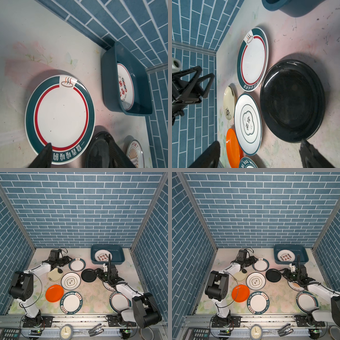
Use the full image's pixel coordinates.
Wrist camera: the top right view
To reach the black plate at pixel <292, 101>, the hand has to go right.
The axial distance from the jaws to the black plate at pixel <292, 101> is 3.9 in.
